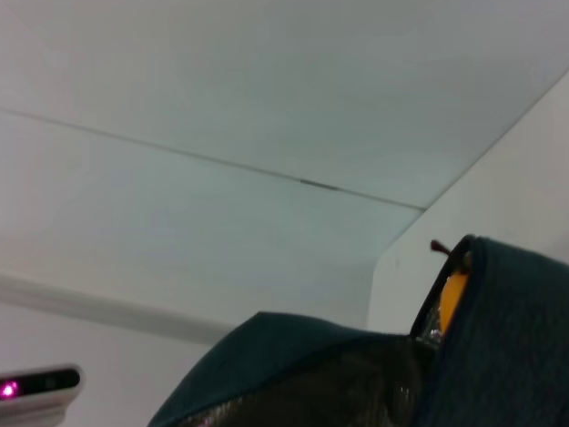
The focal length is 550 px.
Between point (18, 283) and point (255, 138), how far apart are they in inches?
31.12

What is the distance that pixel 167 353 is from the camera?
47.69 inches

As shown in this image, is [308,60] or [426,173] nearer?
[308,60]

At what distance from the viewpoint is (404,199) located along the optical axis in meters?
0.605

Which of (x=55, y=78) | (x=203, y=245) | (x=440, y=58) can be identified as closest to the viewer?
(x=440, y=58)

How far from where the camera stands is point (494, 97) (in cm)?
44.7

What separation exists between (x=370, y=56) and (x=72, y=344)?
3.325 feet

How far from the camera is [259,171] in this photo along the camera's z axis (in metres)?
0.594

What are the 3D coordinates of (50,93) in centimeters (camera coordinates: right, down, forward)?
(-22.1, -11.4, 53.1)

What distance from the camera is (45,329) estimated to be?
1.195 metres

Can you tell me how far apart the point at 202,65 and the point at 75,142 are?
215 millimetres

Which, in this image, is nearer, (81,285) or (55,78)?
(55,78)

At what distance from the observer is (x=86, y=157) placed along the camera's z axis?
627 mm

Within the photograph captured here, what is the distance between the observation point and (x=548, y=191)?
41.6 cm

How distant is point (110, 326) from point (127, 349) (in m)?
0.061

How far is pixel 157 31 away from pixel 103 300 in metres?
0.833

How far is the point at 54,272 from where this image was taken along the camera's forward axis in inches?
40.03

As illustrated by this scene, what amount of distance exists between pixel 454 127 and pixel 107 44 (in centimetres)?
30.2

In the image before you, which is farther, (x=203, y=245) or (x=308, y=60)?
(x=203, y=245)

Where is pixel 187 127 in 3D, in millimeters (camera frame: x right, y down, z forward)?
(-96, -84, 544)

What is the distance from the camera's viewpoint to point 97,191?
0.696 meters

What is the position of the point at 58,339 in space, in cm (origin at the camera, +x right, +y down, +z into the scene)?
(-48.2, 26.9, 119.6)

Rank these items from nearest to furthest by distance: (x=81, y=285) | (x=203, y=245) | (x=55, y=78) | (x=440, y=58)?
(x=440, y=58) < (x=55, y=78) < (x=203, y=245) < (x=81, y=285)
